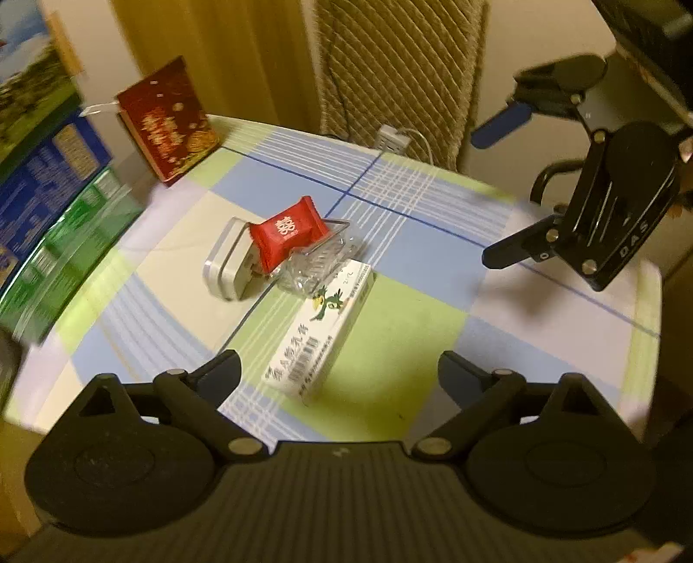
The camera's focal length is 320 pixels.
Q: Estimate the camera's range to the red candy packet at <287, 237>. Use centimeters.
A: I'd say 26.0 cm.
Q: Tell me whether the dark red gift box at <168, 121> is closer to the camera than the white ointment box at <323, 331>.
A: No.
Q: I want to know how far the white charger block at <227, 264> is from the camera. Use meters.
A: It's 0.258 m away.
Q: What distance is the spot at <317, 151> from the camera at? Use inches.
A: Estimated at 16.2 in.
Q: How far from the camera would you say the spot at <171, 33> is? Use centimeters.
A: Somewhere near 44.9 cm.
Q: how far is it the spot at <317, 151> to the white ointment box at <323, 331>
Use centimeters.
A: approx 26.6 cm
